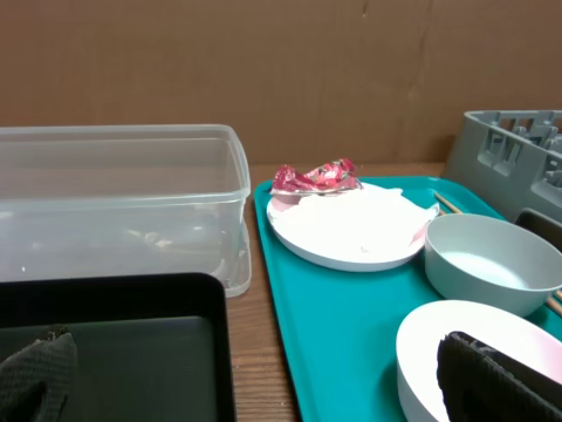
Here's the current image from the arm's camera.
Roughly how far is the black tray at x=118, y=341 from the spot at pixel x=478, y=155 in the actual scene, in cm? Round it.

The black tray at x=118, y=341 and the spot at pixel x=478, y=155 are 51 cm apart.

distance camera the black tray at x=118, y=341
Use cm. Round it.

The camera is separated from the black tray at x=118, y=341 by 29 cm.

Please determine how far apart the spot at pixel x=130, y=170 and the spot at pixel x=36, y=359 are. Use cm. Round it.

From the spot at pixel x=130, y=170 to the spot at pixel x=36, y=359 it is 41 cm.

